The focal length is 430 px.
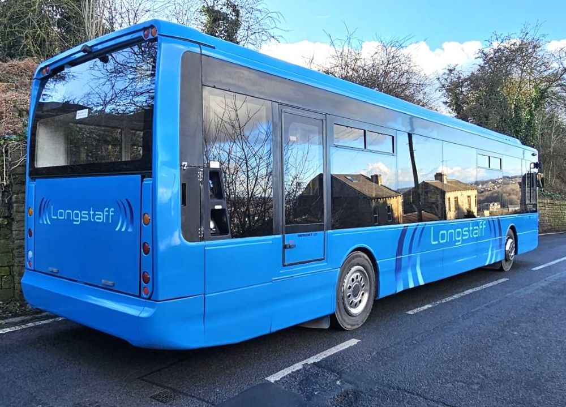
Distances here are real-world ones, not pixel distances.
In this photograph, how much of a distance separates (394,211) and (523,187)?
5.86m

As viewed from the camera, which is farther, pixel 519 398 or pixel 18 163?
pixel 18 163

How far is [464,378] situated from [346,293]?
5.16ft

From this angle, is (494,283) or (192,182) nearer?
(192,182)

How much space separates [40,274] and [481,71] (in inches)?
939

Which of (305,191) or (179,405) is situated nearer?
(179,405)

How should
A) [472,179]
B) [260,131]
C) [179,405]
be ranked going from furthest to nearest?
[472,179] → [260,131] → [179,405]

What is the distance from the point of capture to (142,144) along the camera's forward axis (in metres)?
3.44

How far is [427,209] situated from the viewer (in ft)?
21.7

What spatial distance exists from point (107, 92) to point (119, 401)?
259cm

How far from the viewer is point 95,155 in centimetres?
390

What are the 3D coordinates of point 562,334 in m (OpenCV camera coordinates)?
(3.40, 1.60, 5.27)

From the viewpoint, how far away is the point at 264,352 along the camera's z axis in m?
4.48

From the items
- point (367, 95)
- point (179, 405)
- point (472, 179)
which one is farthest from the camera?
point (472, 179)

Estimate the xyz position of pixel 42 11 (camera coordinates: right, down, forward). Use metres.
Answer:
(-6.60, -5.26, 11.84)

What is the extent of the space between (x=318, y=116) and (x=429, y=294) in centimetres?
414

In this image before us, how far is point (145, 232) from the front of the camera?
338 cm

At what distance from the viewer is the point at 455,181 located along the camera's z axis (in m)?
7.36

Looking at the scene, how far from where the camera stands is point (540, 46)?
22.3 meters

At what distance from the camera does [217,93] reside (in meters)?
3.68

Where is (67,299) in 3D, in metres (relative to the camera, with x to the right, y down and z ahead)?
(-1.97, 0.87, 3.95)

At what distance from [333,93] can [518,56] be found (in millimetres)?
22090

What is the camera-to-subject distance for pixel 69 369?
398 centimetres
